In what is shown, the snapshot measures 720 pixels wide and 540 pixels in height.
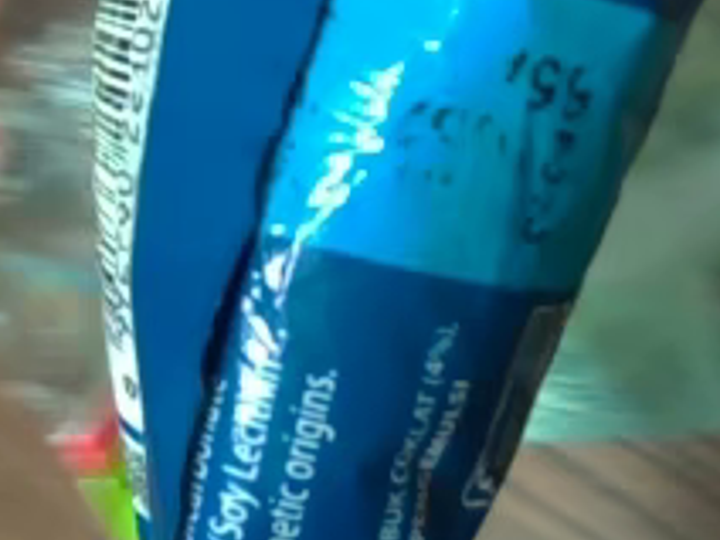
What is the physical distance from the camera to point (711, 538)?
0.648 feet

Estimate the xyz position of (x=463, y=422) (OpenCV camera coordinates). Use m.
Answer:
(0.005, 0.008, 0.061)

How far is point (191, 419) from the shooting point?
0.064 meters

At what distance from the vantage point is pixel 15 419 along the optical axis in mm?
279

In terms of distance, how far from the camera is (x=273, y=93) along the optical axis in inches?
2.35

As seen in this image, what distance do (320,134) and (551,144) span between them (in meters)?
0.012

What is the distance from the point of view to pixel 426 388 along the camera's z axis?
59 millimetres

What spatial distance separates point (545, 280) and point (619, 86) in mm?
11

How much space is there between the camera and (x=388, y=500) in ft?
0.202

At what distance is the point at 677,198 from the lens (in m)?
0.164

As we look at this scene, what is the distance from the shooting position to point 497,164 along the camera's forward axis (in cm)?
5.6

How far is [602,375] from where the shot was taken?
170 millimetres

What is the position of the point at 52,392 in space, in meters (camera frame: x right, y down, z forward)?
(-0.066, 0.026, 0.232)

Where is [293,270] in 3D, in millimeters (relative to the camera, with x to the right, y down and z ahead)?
(-4, 0, 58)
